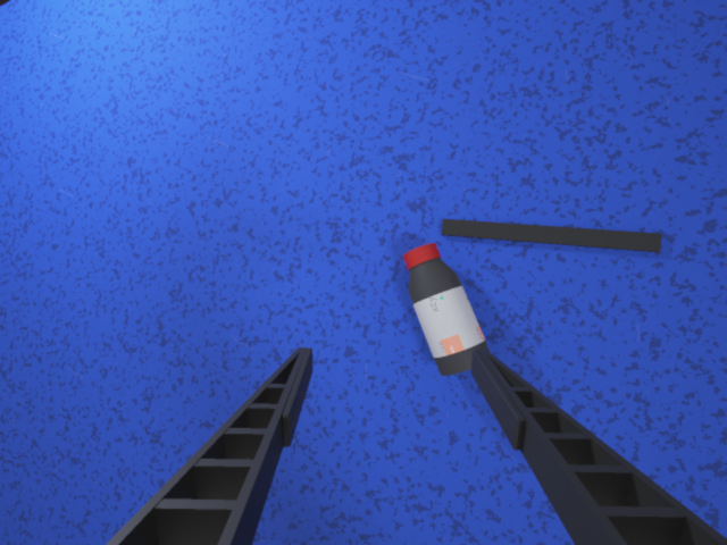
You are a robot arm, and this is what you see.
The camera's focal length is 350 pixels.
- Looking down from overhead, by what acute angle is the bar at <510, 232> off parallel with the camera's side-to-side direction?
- about 8 degrees
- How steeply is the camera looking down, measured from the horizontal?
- about 74 degrees
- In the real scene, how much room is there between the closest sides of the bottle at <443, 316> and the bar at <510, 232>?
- about 0.017 m
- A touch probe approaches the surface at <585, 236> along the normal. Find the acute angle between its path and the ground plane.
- about 90 degrees
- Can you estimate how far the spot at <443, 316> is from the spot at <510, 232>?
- about 0.099 m
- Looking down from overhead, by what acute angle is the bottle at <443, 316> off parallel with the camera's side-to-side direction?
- about 69 degrees
